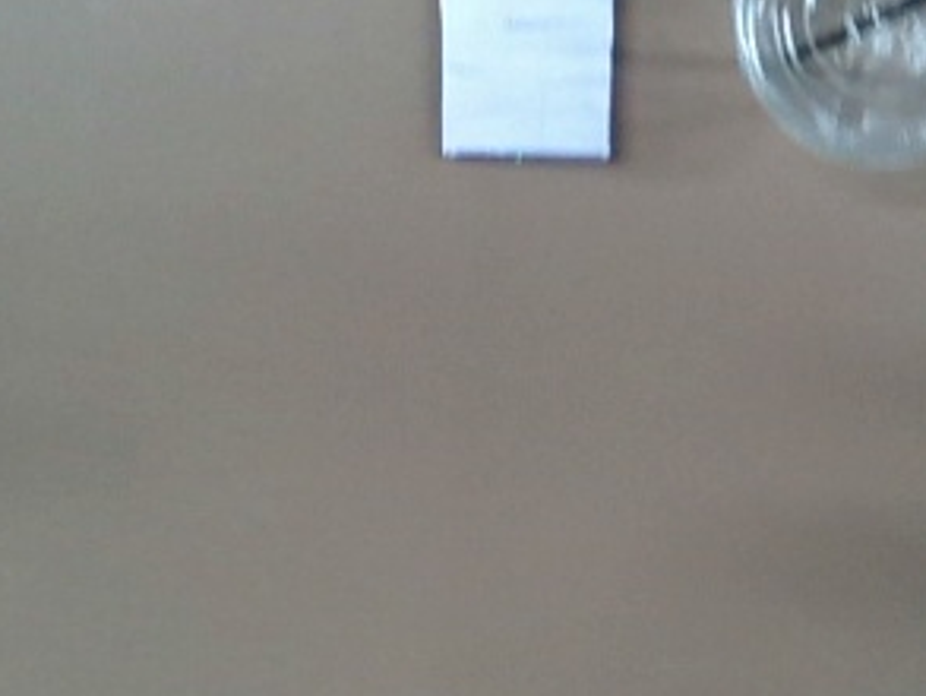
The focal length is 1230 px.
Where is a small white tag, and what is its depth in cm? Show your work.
Pixel: (526, 20)
Edge pixels: (444, 58), (611, 58)
Size in pixels = 611 - 444 = 167 px
True size: about 7.4 cm
Depth = focal length * true size / size in pixels = 1230 * 7.4 / 167 = 54.5 cm
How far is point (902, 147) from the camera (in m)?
0.42
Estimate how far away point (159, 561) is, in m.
0.59
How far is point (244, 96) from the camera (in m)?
0.55
